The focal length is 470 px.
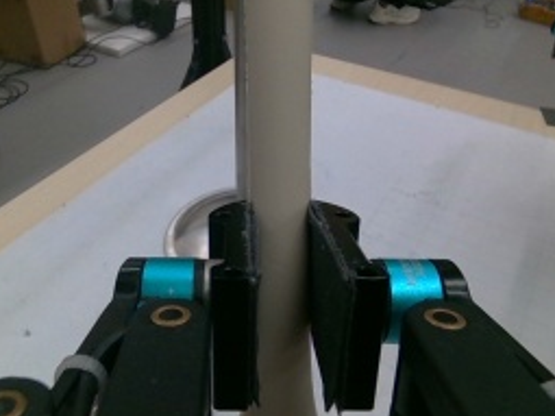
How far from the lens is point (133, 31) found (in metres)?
2.323

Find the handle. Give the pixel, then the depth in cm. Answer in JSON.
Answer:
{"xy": [273, 101], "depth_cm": 9.2}

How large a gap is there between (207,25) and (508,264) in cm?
119.8

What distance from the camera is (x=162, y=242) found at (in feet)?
1.384

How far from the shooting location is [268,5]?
0.093m

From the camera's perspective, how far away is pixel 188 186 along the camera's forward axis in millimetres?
485

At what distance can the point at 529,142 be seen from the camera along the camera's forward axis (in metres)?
0.579

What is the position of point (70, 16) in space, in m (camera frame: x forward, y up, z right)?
(2.105, 0.881, -0.952)

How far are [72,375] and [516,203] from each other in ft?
1.656

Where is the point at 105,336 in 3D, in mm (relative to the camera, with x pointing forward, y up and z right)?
(69, -19, -26)

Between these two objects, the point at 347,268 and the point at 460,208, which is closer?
the point at 347,268

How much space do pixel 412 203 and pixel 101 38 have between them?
7.259 feet

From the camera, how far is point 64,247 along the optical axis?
41.0 cm

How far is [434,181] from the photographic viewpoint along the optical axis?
1.678 ft

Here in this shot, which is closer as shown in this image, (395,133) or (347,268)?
(347,268)

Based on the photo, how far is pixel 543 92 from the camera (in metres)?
2.082

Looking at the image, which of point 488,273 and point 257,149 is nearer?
point 257,149

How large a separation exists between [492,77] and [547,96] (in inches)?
9.24
